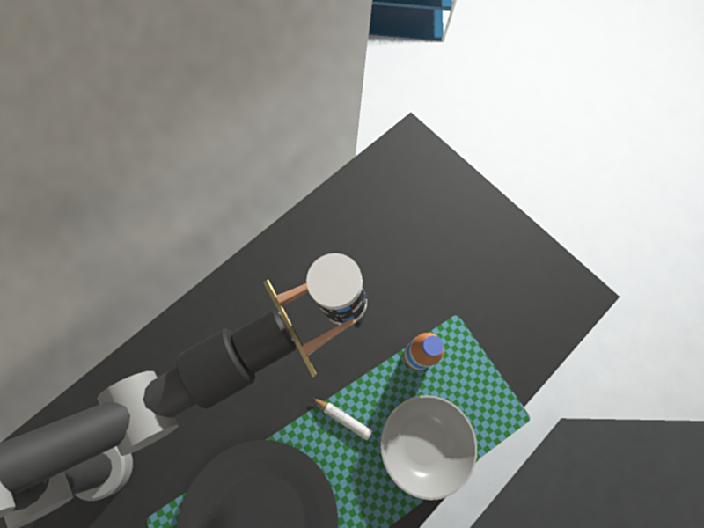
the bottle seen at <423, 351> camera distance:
682 mm
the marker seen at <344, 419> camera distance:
736 mm
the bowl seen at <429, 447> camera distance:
741 mm
